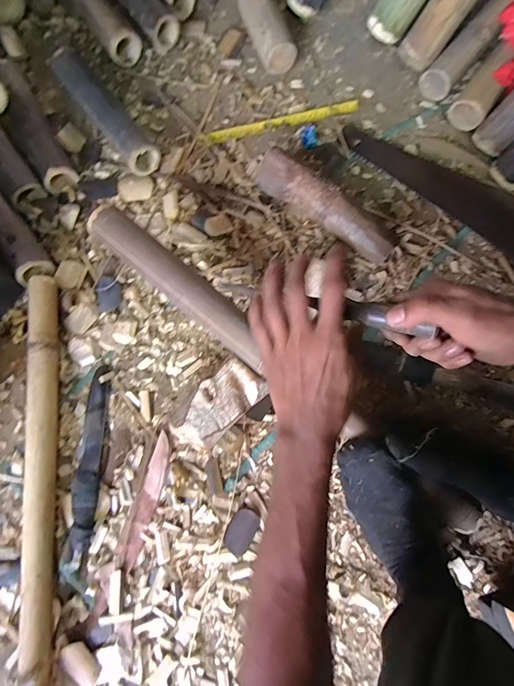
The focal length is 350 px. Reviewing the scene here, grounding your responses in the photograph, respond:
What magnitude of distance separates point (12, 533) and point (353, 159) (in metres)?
0.811

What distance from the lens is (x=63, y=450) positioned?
543 millimetres

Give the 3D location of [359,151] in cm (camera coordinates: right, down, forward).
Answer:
(17.7, -33.1, 61.4)

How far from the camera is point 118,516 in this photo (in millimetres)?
527

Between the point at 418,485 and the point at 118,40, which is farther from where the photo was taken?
the point at 118,40

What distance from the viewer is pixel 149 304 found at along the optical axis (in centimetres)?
58.7

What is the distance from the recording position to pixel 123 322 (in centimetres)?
58.0

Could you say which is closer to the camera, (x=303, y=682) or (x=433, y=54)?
(x=303, y=682)

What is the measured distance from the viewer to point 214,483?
0.531 m

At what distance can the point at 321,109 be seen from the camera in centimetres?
63.7

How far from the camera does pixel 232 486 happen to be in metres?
0.530

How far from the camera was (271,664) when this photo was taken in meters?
0.248

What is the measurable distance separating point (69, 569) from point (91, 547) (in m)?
0.037

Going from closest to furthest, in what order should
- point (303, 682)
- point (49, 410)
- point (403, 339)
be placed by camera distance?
point (303, 682)
point (403, 339)
point (49, 410)

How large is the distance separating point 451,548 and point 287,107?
0.761m

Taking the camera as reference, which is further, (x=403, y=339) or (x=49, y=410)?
(x=49, y=410)

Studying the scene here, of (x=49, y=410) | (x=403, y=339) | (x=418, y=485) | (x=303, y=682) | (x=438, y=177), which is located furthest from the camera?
(x=438, y=177)

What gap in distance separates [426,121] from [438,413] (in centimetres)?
50.6

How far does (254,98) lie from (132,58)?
24.0cm

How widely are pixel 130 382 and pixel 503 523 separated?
589 millimetres

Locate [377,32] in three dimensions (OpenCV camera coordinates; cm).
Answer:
(21.5, -55.5, 63.5)

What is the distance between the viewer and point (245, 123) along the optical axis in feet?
2.169

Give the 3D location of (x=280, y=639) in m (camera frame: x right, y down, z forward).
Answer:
(0.017, 0.212, 0.253)
